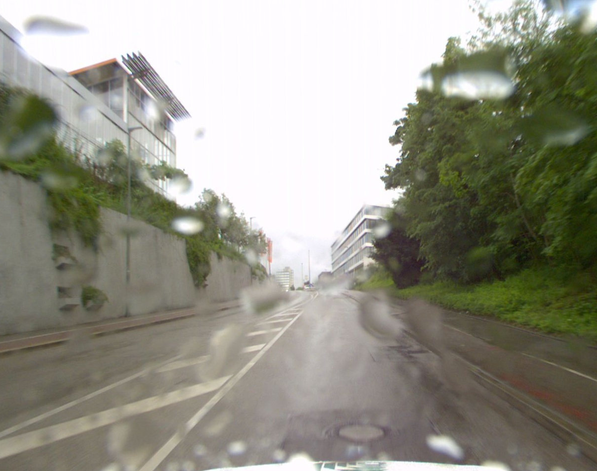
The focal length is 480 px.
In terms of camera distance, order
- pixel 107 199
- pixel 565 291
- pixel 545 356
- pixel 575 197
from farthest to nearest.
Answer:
pixel 107 199 → pixel 565 291 → pixel 575 197 → pixel 545 356

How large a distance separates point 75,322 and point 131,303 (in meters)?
3.88

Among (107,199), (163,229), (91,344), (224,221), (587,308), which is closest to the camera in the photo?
(587,308)

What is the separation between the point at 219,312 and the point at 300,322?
26.5 feet

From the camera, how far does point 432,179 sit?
29.1 m

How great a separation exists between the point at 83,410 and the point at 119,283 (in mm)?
15797

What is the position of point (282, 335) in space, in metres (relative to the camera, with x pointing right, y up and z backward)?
(-0.40, -2.84, -13.53)

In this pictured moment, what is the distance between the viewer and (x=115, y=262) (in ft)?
69.0

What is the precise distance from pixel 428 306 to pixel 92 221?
15.2 meters

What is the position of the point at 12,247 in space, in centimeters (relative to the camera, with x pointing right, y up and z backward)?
(-836, -44, -1508)

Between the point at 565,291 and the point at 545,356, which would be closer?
the point at 545,356

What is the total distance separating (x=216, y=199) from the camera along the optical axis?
155ft

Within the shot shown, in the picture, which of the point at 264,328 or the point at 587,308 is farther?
the point at 264,328

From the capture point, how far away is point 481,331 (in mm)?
11970

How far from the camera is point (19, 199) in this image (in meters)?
15.8

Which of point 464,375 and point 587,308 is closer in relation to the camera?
point 464,375

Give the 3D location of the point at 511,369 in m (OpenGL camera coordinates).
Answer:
(3.27, -2.01, -6.90)

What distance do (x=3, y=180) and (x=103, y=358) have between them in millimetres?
7745

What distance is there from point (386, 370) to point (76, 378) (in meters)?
5.18

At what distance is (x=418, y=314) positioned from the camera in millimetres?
18774

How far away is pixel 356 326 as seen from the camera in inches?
623

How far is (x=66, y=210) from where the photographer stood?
1780 centimetres

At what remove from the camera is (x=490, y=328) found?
12.7 metres
